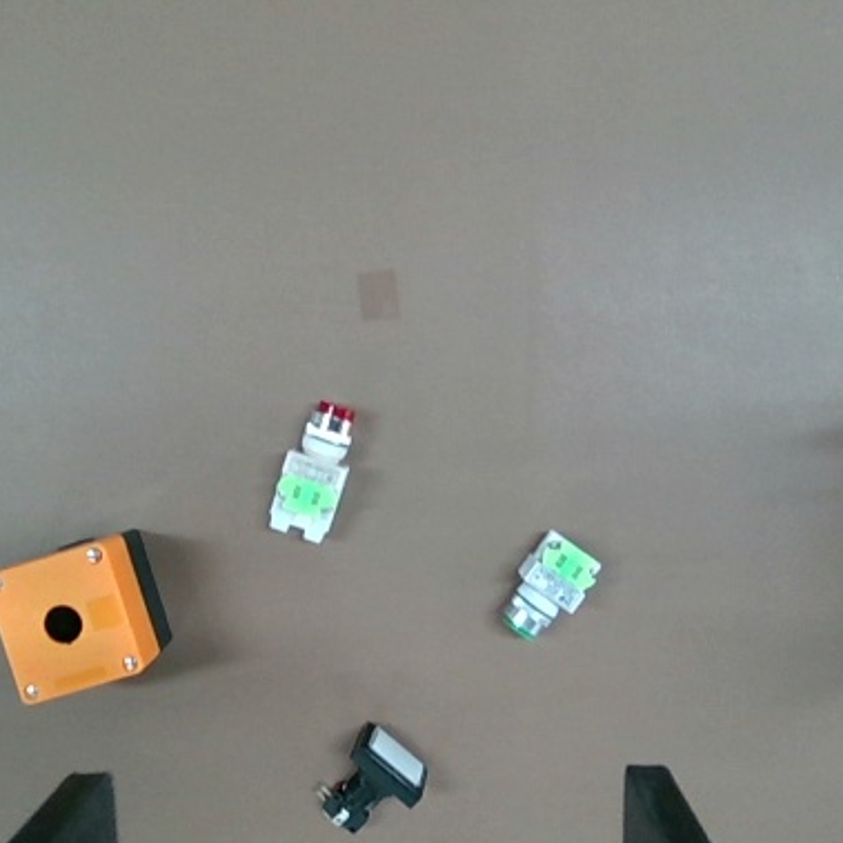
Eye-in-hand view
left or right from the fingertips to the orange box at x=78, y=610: left
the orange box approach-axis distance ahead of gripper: 31 cm
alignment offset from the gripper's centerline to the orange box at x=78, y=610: 18 cm left, 5 cm down
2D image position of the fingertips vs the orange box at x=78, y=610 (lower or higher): lower
